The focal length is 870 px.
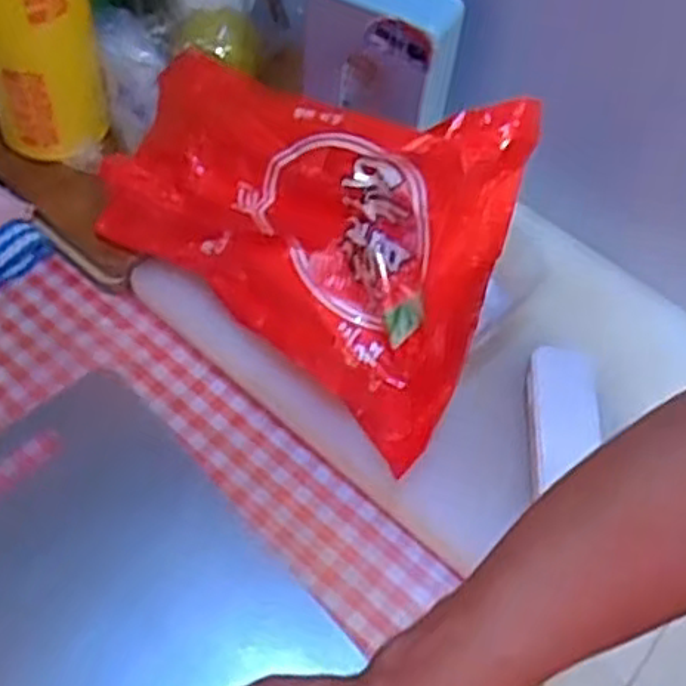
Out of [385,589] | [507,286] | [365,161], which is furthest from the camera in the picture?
[507,286]

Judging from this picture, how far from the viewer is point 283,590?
24.28 inches

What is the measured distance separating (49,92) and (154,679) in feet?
1.52

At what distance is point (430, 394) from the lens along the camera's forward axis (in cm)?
60.5

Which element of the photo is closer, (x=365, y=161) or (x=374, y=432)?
(x=365, y=161)

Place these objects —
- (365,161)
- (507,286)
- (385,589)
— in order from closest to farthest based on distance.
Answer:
(365,161) → (385,589) → (507,286)

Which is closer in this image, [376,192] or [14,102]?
[376,192]

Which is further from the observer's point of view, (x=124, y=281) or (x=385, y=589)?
(x=124, y=281)

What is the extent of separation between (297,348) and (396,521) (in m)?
0.15

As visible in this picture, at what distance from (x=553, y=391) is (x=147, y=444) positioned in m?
0.31

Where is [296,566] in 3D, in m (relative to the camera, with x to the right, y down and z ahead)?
(-0.033, 0.157, 0.626)

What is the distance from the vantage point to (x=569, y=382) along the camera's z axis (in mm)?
651

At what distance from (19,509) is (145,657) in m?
0.14

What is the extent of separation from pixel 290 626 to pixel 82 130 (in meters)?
0.46

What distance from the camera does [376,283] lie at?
0.60 meters

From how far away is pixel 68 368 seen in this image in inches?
27.49

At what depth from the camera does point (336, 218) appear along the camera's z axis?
24.26 inches

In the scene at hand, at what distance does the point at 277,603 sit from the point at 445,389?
0.19 m

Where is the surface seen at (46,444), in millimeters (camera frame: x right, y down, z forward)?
(-225, 76, 665)

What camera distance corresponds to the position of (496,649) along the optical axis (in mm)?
409

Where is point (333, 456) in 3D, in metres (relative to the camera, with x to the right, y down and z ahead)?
(-0.007, 0.084, 0.667)

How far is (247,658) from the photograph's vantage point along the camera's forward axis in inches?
23.31

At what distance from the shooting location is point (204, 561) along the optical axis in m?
0.63
